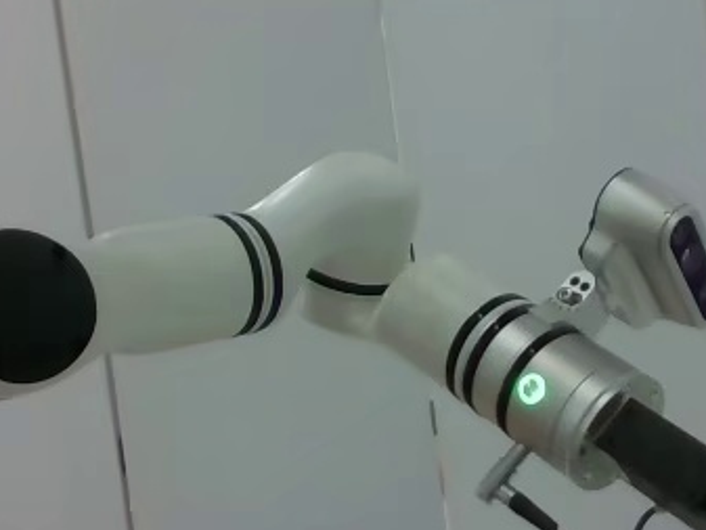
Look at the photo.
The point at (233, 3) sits 1.57 metres from the camera.
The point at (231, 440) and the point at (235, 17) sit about 0.51 metres from each other.
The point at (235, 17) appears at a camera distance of 1.57 metres.
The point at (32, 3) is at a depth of 1.60 metres.
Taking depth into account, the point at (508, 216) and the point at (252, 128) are 0.33 metres apart.
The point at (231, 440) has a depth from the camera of 1.56 metres.
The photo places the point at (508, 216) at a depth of 1.51 metres.
